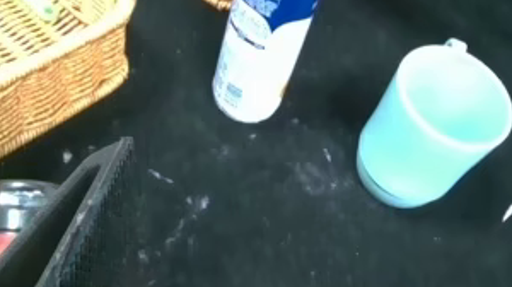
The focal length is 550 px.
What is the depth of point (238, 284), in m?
0.336
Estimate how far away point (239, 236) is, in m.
0.353
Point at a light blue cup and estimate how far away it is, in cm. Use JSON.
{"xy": [465, 94], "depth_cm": 36.6}
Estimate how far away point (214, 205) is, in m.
0.360
